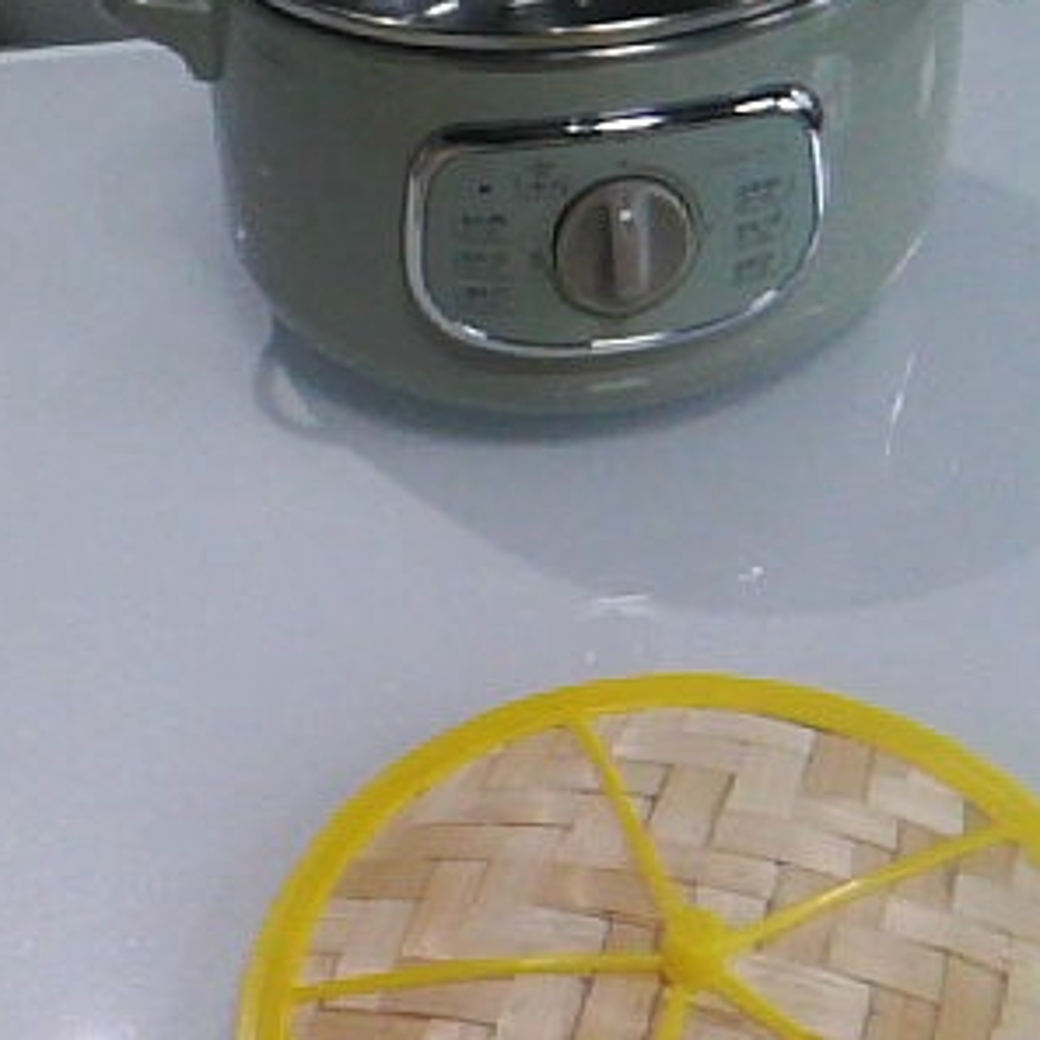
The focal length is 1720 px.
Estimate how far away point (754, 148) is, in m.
0.477
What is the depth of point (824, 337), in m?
0.554
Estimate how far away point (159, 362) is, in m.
0.622
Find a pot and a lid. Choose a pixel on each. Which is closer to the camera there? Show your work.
Pot: pixel (541, 190), depth: about 48.0 cm
Lid: pixel (674, 891), depth: about 40.6 cm
Comparison: 40.6 < 48.0
Answer: lid
